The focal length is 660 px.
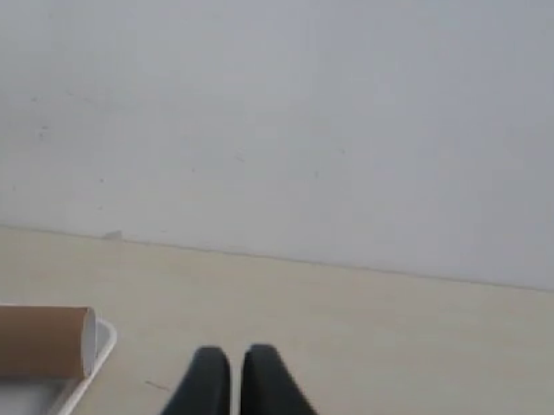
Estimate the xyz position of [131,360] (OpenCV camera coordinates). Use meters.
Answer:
(-0.112, 0.118, 0.502)

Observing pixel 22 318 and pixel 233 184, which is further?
pixel 233 184

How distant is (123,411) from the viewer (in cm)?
44.6

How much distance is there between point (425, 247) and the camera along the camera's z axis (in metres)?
0.668

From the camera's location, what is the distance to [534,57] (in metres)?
0.592

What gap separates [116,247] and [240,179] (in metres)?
0.152

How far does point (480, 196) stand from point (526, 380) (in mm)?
189

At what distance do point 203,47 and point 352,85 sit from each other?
14.4 cm

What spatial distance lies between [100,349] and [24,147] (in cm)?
28.1

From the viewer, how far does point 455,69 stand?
603 mm

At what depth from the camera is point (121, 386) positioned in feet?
1.546

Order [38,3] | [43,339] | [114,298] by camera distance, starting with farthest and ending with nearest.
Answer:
[38,3], [114,298], [43,339]

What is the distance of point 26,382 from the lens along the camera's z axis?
0.463m

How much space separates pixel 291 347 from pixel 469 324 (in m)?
0.169

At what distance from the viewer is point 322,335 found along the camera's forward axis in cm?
55.9

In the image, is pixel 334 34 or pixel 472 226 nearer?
pixel 334 34

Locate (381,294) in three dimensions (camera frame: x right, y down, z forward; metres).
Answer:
(0.099, 0.083, 0.635)

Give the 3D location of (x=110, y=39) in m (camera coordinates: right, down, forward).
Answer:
(-0.160, -0.162, 0.634)

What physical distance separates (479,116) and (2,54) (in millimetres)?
463

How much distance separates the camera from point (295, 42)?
2.009ft

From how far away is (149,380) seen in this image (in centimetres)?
48.1

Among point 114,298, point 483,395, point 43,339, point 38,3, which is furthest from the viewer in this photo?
point 38,3

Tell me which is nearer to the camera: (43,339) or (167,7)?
(43,339)
